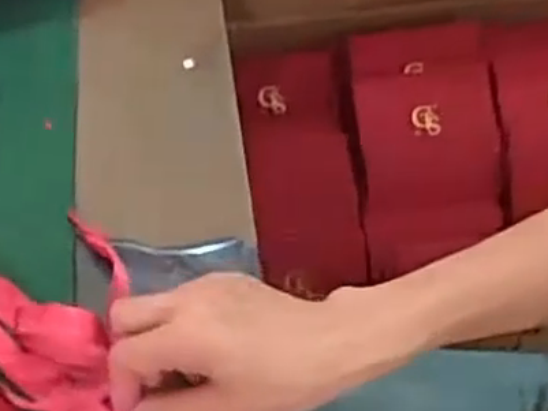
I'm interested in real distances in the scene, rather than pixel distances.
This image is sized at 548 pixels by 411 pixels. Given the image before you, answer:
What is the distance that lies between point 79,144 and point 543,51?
0.553 meters

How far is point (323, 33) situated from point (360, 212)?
7.86 inches

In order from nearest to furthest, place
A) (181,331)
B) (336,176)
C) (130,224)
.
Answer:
1. (181,331)
2. (130,224)
3. (336,176)

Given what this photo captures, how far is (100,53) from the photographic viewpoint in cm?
58.8

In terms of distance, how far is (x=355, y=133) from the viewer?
92.3 cm

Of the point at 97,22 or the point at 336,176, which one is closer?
the point at 97,22

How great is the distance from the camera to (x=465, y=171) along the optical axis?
37.16 inches

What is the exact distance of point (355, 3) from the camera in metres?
0.955

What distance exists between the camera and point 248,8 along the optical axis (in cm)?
92.2

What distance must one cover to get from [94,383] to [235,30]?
544 millimetres

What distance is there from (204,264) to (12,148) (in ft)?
0.461

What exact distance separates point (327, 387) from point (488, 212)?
0.540 meters

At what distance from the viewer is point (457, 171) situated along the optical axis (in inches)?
37.09

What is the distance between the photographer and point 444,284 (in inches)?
18.00

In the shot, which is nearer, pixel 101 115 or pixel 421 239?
pixel 101 115

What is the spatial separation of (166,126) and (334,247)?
37.7 centimetres

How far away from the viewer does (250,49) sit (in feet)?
3.211

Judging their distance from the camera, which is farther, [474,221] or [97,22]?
[474,221]

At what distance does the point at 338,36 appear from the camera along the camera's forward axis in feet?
3.245

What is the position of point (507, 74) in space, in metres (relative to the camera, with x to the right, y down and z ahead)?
(0.231, -0.130, 0.944)

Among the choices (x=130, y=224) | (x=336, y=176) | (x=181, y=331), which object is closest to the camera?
(x=181, y=331)

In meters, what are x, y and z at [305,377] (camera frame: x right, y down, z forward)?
(0.015, 0.083, 0.444)

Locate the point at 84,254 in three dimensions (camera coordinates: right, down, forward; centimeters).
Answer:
(-11.2, 2.9, 53.1)
